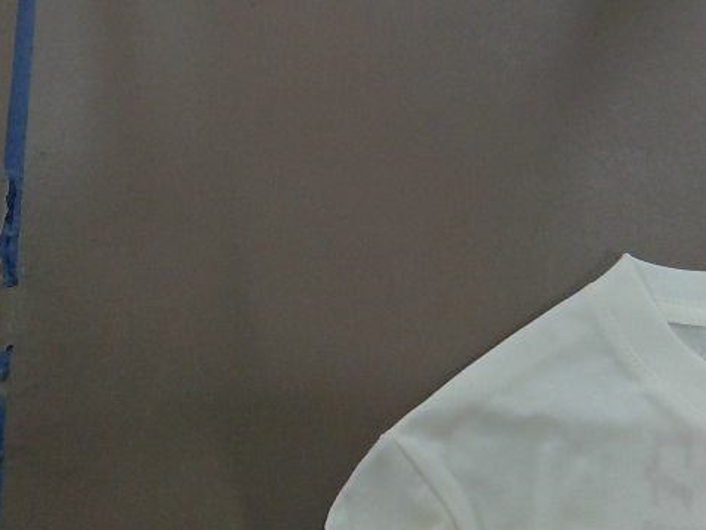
viewer distance to the spot at <379, 98>:
342 millimeters
viewer distance to the spot at <589, 437>:
283 millimeters
viewer distance to the spot at <496, 138>:
332 millimeters
viewer distance to the spot at <548, 511>:
274 millimeters
